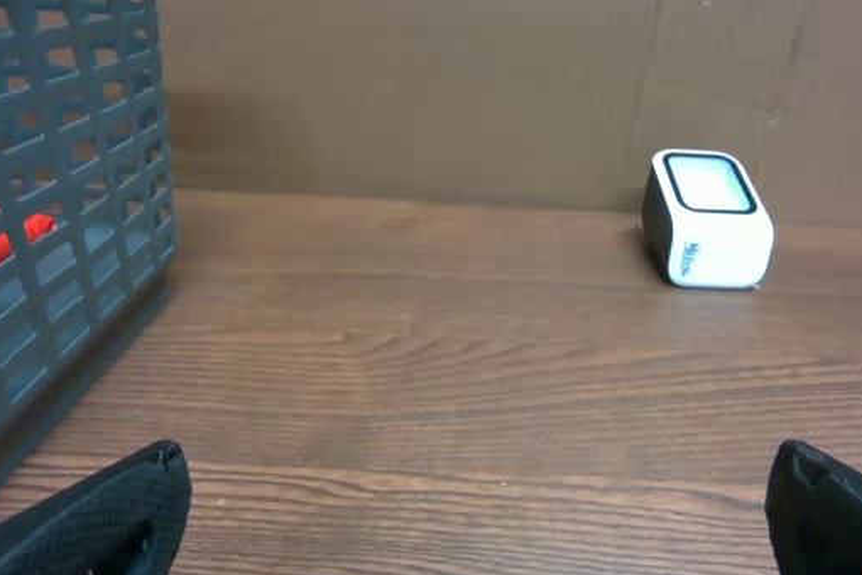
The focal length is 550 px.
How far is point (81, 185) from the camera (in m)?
0.287
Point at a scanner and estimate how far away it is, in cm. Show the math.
Location: (709, 220)
Endpoints: (643, 219), (769, 219)
Size in pixels = 769 - 643 = 126 px
Physical size ≈ 10.9 cm
Depth = focal length × physical size / size in pixels = 550 × 10.9 / 126 = 47.6 cm
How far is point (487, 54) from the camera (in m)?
0.551
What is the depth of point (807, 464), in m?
0.079
